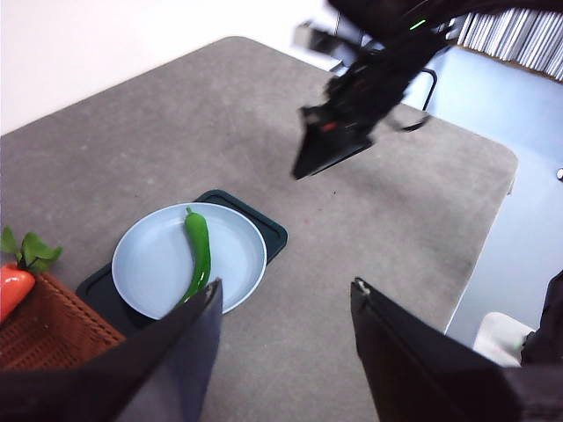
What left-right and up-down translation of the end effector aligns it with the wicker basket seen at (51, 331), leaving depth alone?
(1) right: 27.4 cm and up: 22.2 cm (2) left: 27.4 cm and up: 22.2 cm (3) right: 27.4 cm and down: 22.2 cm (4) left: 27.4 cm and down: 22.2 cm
4

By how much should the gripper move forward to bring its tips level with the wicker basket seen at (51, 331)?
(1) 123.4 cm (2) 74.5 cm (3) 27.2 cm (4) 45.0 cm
3

